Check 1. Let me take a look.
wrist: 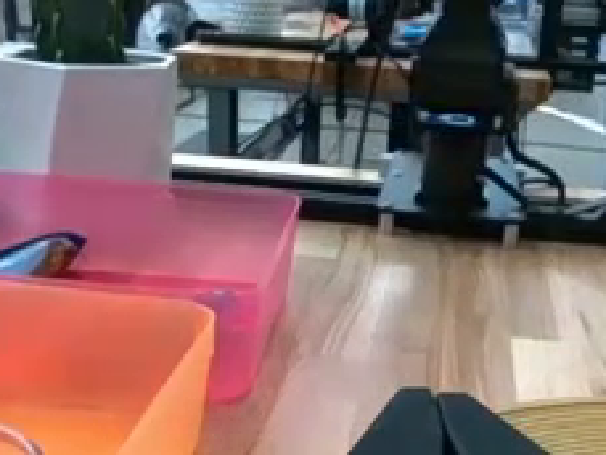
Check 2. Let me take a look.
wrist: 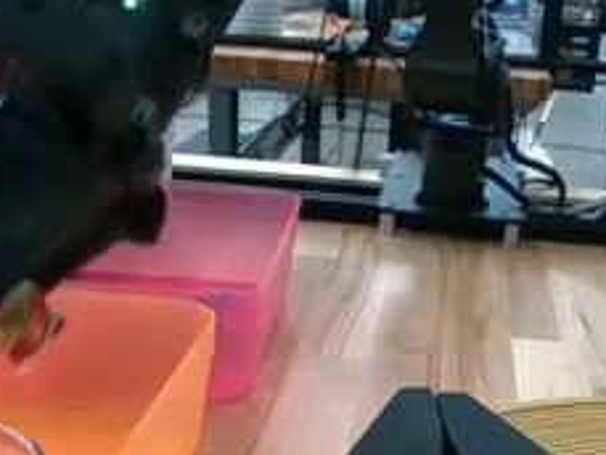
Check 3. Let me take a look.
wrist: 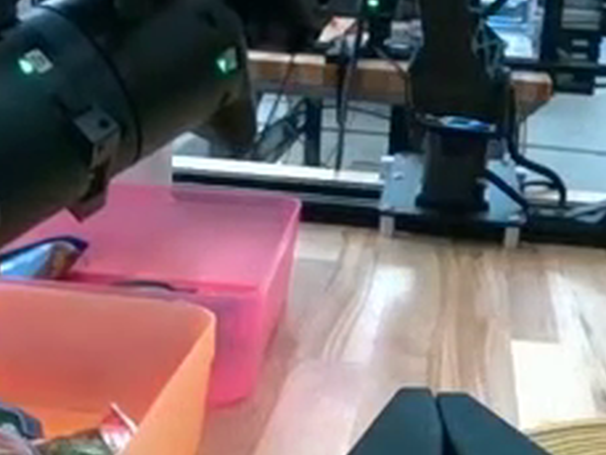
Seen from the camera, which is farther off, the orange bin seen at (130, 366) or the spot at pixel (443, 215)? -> spot at pixel (443, 215)
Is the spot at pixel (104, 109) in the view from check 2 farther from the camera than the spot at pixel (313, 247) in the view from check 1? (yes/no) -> no
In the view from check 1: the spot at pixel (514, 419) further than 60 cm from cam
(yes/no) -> no
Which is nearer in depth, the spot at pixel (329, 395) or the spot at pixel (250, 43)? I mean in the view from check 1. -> spot at pixel (329, 395)
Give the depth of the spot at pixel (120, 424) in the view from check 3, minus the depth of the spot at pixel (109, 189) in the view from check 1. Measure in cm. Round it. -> -21
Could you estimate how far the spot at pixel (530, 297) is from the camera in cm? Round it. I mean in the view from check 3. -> 62
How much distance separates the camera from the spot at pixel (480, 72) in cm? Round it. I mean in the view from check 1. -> 70
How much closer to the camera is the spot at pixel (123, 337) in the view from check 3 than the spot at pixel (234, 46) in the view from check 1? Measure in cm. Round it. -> 137
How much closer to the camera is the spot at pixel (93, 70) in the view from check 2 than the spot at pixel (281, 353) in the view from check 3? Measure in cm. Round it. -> 24
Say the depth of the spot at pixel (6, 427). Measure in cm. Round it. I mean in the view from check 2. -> 43
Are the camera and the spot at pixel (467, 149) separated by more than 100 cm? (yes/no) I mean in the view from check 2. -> no
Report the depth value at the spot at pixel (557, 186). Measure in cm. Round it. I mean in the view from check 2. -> 79
